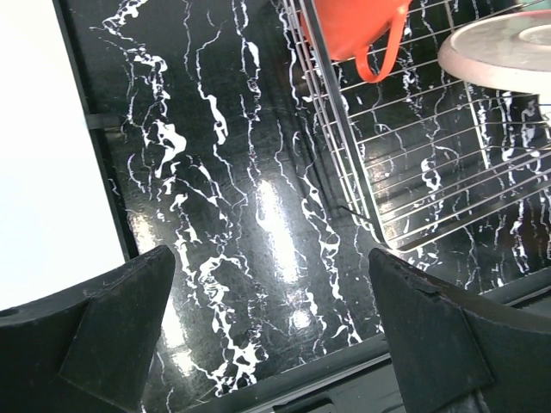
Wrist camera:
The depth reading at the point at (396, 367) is 117 mm.
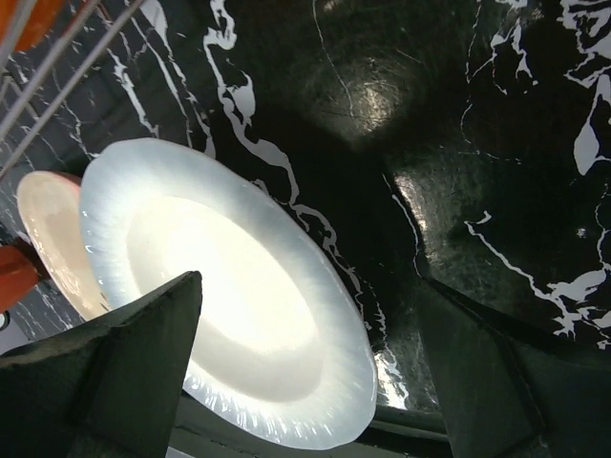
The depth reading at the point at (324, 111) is 159 mm.
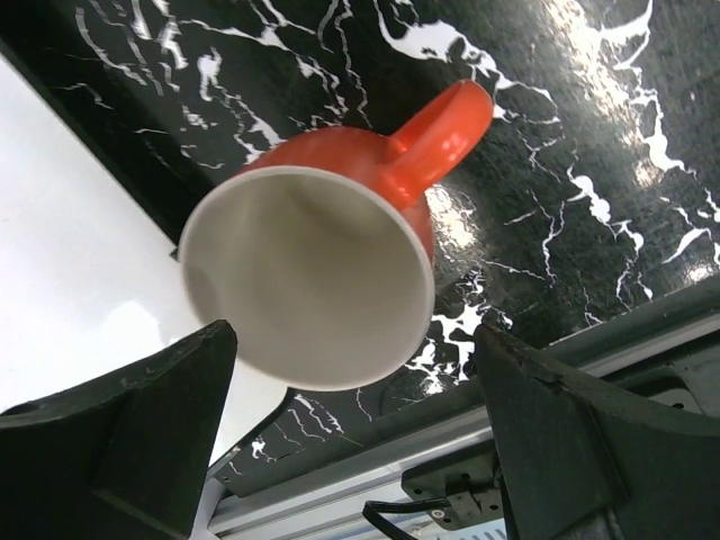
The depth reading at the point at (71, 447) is 64 mm.
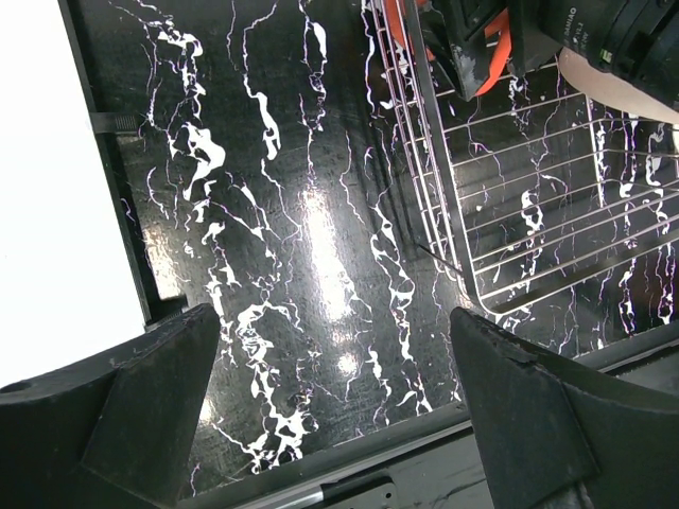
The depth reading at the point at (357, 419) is 401 mm.
